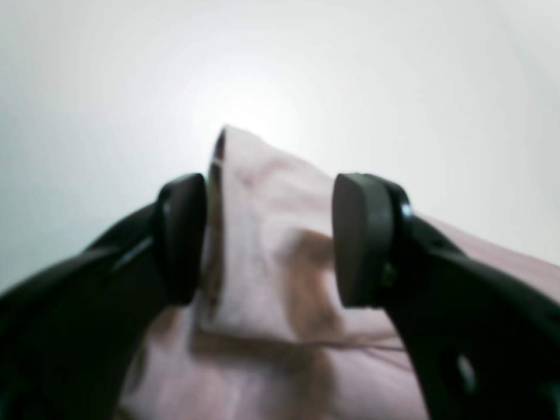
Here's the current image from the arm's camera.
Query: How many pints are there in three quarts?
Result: There are six pints in three quarts.
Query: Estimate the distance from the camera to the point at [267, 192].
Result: About 0.140 metres.
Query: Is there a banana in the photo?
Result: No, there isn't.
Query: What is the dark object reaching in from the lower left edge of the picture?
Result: A black gripper finger
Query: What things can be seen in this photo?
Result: Two black gripper fingers, a crumpled pinkish-grey cloth and a plain pale surface are in view.
